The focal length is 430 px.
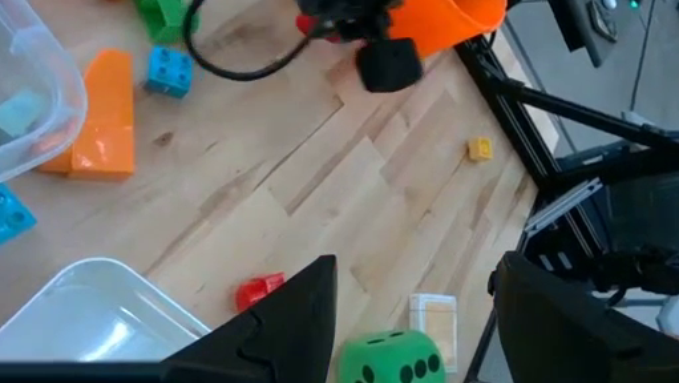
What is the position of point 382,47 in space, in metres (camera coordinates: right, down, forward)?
(0.038, -0.126, 0.375)

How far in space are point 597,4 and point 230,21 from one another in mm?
974

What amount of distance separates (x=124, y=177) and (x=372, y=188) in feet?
0.884

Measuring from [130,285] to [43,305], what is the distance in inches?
2.72

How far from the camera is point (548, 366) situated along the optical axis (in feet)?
0.242

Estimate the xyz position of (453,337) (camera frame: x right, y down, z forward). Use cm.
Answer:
(14.1, 17.9, 51.7)

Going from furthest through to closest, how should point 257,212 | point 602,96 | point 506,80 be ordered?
point 602,96 → point 506,80 → point 257,212

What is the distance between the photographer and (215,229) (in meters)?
0.387

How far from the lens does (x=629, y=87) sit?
4078mm

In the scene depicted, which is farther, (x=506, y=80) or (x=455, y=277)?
(x=506, y=80)

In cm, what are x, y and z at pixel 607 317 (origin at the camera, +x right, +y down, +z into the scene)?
(4.4, 2.1, 6.7)

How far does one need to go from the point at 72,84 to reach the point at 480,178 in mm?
567

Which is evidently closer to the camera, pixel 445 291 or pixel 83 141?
pixel 83 141

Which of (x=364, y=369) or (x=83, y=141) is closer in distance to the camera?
(x=83, y=141)

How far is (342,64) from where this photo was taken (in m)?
0.525

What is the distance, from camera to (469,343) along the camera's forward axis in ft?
1.841

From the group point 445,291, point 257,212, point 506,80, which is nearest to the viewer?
point 257,212

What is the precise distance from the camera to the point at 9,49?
202 millimetres

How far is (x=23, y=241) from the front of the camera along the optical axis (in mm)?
305

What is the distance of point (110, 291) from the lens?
31.5cm

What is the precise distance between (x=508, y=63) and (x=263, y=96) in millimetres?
543

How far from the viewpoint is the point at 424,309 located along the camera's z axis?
498 millimetres

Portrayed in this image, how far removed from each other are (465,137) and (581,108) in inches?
7.40
